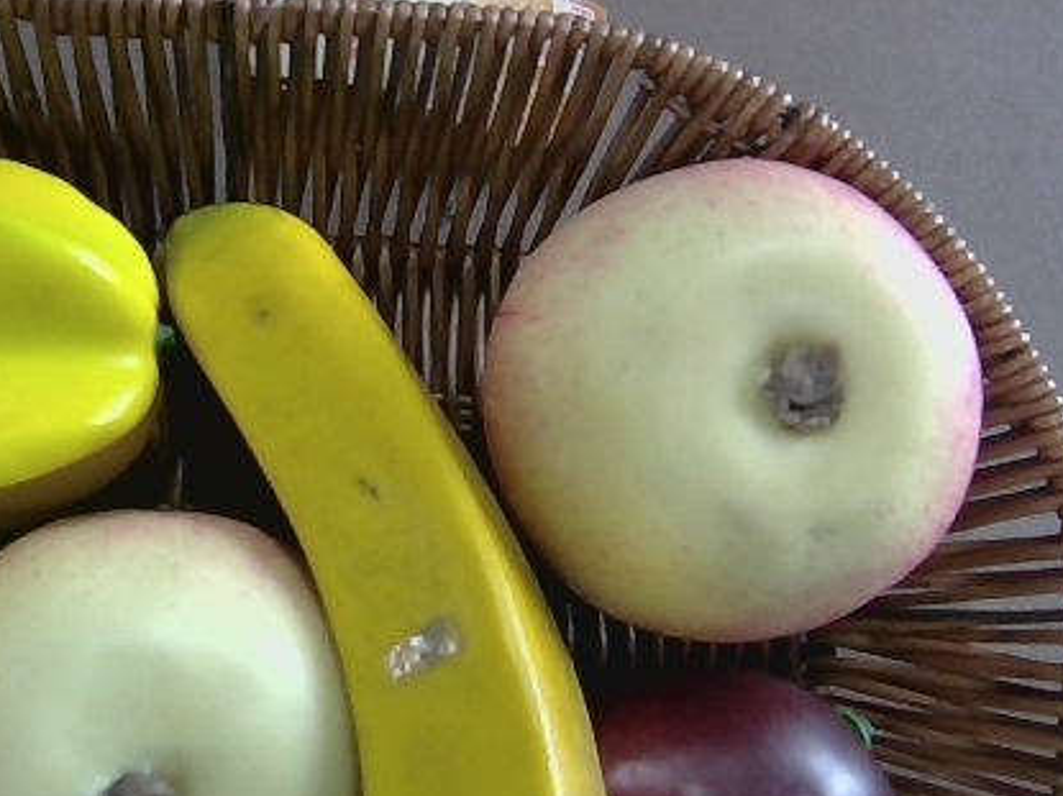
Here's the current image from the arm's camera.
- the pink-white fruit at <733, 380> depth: 0.17 metres
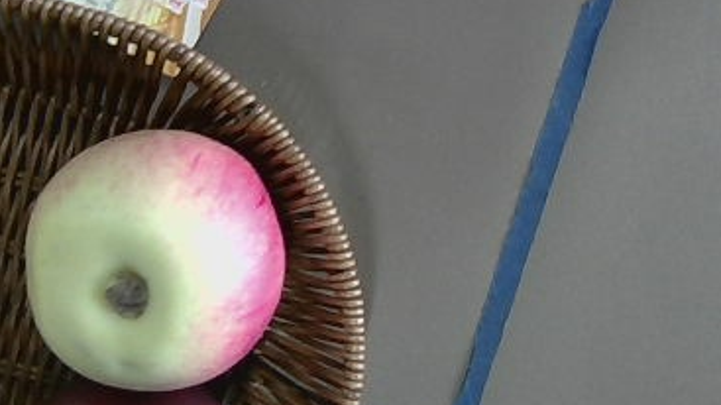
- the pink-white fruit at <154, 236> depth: 0.26 metres
